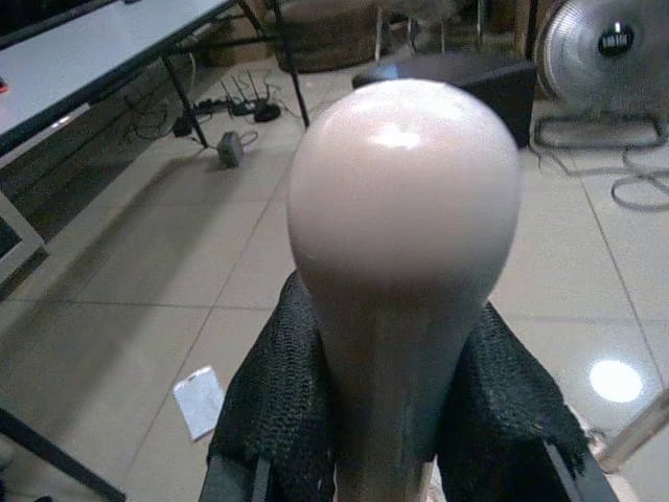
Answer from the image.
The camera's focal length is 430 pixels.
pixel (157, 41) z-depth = 88.0 cm
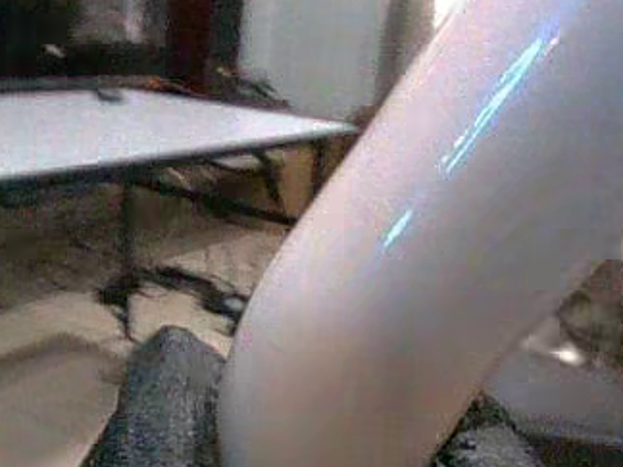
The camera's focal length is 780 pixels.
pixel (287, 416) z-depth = 6.9 cm
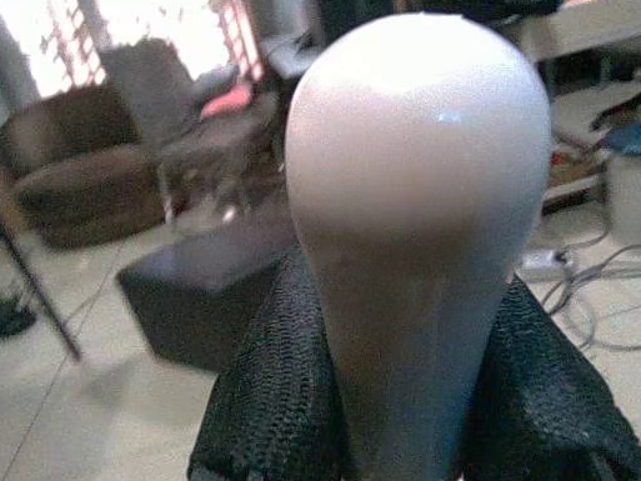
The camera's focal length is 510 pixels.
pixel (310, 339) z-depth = 6.4 cm
